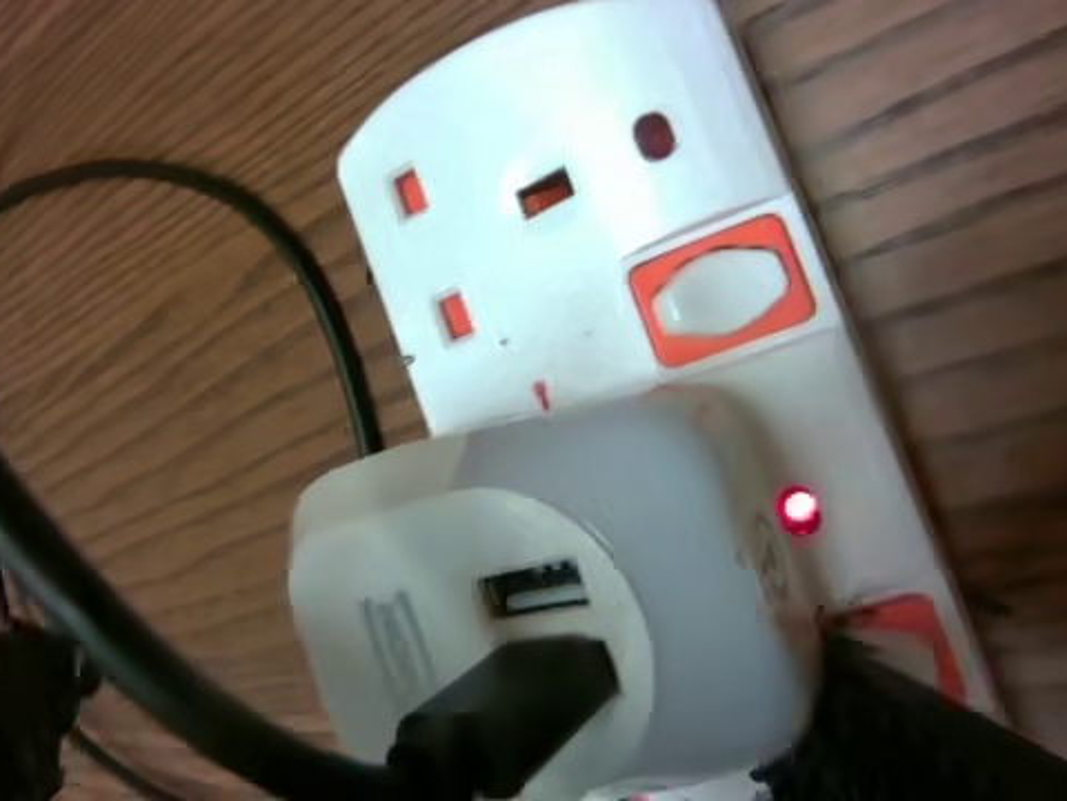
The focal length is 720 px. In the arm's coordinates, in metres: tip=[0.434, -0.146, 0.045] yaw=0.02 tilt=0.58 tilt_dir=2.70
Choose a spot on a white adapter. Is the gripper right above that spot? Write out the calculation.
White adapter: at (547, 555)
Spot straight below the gripper: (427, 662)
Offset right in the image ≈ 0.017 m
Offset up in the image ≈ 0.021 m
Image right, in the arm's axes = (cos(yaw), sin(yaw)) = (cos(0.02), sin(0.02)) = (1.000, 0.020)
Image up, in the arm's axes = (-sin(yaw), cos(yaw)) = (-0.020, 1.000)
Move = offset right × image right + offset up × image up = 0.017 × (1.000, 0.020) + 0.021 × (-0.020, 1.000) = (0.017, 0.021) m
Target = tip + move = (0.434, -0.146) + (0.017, 0.021) = (0.451, -0.125) m
Distance to move = √(0.017² + 0.021²) = 0.027 m
Lined up (within 0.02 m)? 0.027 ≥ 0.02, so no
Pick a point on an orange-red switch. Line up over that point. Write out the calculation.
Orange-red switch: at (719, 283)
Spot straight below the gripper: (427, 662)
Offset right in the image ≈ 0.027 m
Offset up in the image ≈ 0.049 m
Image right, in the arm's axes = (cos(yaw), sin(yaw)) = (cos(0.02), sin(0.02)) = (1.000, 0.020)
Image up, in the arm's axes = (-sin(yaw), cos(yaw)) = (-0.020, 1.000)
Move = offset right × image right + offset up × image up = 0.027 × (1.000, 0.020) + 0.049 × (-0.020, 1.000) = (0.026, 0.050) m
Target = tip + move = (0.434, -0.146) + (0.026, 0.050) = (0.460, -0.096) m
Distance to move = √(0.026² + 0.050²) = 0.056 m
Already lined up (within 0.02 m)? 0.056 ≥ 0.02, so no
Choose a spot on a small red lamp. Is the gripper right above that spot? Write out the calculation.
Small red lamp: at (801, 510)
Spot straight below the gripper: (427, 662)
Offset right in the image ≈ 0.040 m
Offset up in the image ≈ 0.019 m
Image right, in the arm's axes = (cos(yaw), sin(yaw)) = (cos(0.02), sin(0.02)) = (1.000, 0.020)
Image up, in the arm's axes = (-sin(yaw), cos(yaw)) = (-0.020, 1.000)
Move = offset right × image right + offset up × image up = 0.040 × (1.000, 0.020) + 0.019 × (-0.020, 1.000) = (0.040, 0.020) m
Target = tip + move = (0.434, -0.146) + (0.040, 0.020) = (0.474, -0.126) m
Distance to move = √(0.040² + 0.020²) = 0.045 m
Lined up (within 0.02 m)? 0.045 ≥ 0.02, so no
